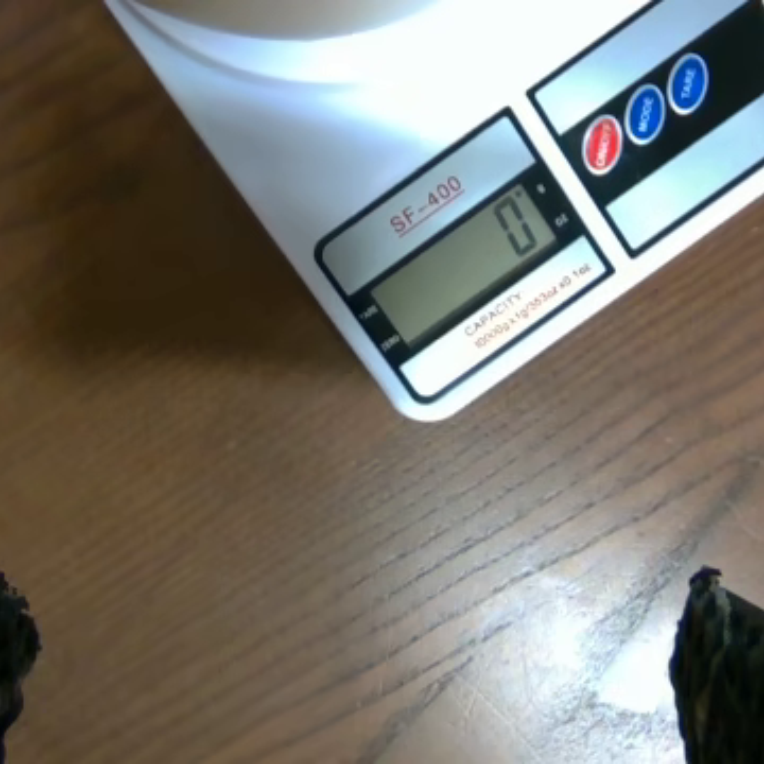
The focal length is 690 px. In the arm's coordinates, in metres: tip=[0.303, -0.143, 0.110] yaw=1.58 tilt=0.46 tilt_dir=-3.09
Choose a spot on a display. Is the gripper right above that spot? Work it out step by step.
Display: pixel (463, 268)
Where the gripper would land: (362, 491)
Error right in the picture ~ 0.029 m
Error up in the picture ~ 0.066 m
Picture right, in the arm's axes = (cos(yaw), sin(yaw)) = (cos(1.58), sin(1.58)) = (-0.009, 1.000)
Picture up, in the arm's axes = (-sin(yaw), cos(yaw)) = (-1.000, -0.009)
Move = error right * picture right + error up * picture up = 0.029 * (-0.009, 1.000) + 0.066 * (-1.000, -0.009) = (-0.066, 0.028) m
Goal = tip + move = (0.303, -0.143) + (-0.066, 0.028) = (0.237, -0.115) m
Length of the move = sqrt((-0.066)**2 + 0.028**2) = 0.072 m
Lined up (within 0.02 m)? 0.072 >= 0.02, so no
